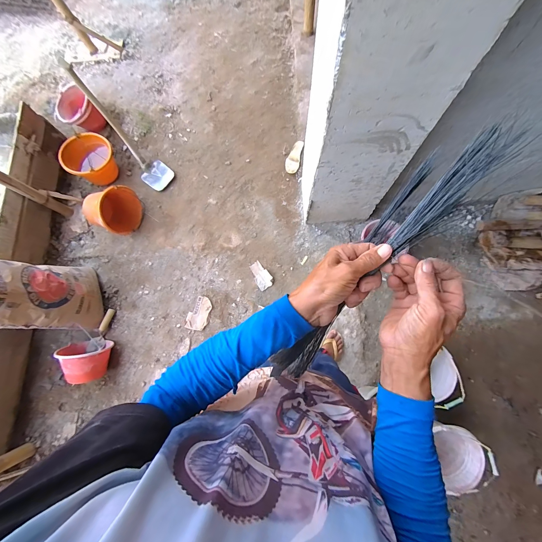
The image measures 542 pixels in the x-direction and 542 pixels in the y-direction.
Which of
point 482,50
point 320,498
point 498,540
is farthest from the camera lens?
point 498,540

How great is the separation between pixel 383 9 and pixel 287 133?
120.9 cm

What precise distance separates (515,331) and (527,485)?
0.698 m

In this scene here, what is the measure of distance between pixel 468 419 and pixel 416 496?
1.328 meters

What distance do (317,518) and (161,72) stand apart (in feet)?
7.781

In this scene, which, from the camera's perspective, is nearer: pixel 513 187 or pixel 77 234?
pixel 513 187

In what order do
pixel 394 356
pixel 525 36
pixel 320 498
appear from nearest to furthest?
1. pixel 320 498
2. pixel 394 356
3. pixel 525 36

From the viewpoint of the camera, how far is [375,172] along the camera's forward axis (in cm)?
104.7

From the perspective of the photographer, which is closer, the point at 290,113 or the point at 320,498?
the point at 320,498

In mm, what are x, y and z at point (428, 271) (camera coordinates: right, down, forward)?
(189, 1, 311)

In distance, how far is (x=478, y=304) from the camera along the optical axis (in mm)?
1475

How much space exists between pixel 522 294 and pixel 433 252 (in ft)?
1.564

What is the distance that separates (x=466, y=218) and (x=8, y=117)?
276.0 cm

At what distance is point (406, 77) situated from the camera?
2.149ft

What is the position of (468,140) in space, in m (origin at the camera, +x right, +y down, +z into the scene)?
(0.794, -0.522, 1.041)

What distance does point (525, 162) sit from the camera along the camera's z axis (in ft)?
3.919

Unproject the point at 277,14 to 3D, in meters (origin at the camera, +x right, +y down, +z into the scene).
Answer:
(0.051, -1.941, 1.964)

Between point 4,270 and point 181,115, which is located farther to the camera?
point 181,115

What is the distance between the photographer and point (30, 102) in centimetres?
183.3

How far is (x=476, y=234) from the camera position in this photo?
148.3cm

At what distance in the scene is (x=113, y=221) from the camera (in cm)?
149.1

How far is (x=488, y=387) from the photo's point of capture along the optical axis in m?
1.282

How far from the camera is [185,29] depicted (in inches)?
76.96
